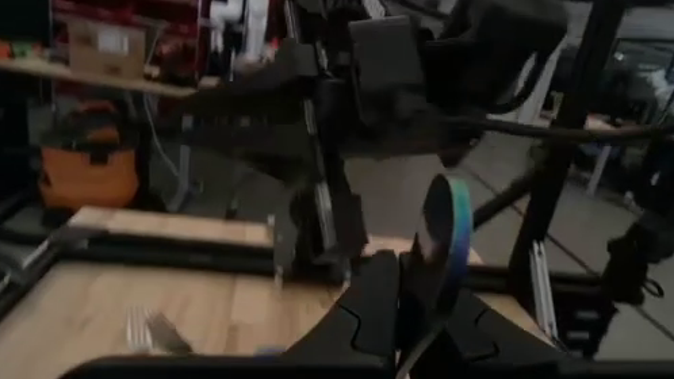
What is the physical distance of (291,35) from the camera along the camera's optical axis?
29.8cm

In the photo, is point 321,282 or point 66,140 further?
point 66,140

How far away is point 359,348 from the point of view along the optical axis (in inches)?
2.36

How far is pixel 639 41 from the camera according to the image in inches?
177.51

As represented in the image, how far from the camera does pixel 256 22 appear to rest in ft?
7.868

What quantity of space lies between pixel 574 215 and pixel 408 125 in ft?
14.535

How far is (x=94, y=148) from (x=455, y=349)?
262.4cm

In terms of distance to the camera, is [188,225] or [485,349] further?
[188,225]

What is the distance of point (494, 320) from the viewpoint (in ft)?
0.221

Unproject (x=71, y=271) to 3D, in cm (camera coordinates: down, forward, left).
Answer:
(11.3, 61.9, 36.5)

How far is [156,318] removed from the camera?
0.546 metres

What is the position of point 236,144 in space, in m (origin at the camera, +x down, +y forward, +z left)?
(-0.026, 0.259, 0.058)

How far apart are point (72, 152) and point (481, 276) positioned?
7.352 feet

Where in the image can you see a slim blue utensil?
(447, 228)

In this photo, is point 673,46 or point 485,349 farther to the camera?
point 673,46

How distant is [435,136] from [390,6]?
18.7 cm

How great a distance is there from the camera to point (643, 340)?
226.6 cm

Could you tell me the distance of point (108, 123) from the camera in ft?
8.093
